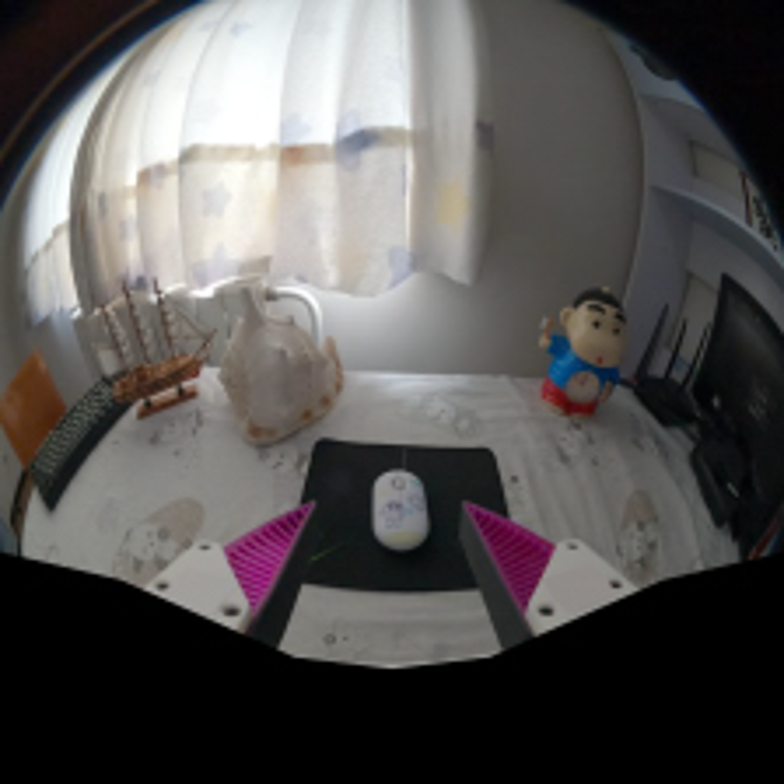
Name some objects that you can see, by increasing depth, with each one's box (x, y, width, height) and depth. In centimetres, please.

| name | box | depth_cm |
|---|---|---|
| white computer mouse | [371, 469, 59, 84] | 29.7 |
| large conch shell | [220, 287, 123, 157] | 36.6 |
| black mouse pad | [301, 441, 207, 151] | 37.2 |
| wooden model sailing ship | [102, 280, 115, 136] | 38.3 |
| cartoon boy figurine | [539, 287, 87, 129] | 43.1 |

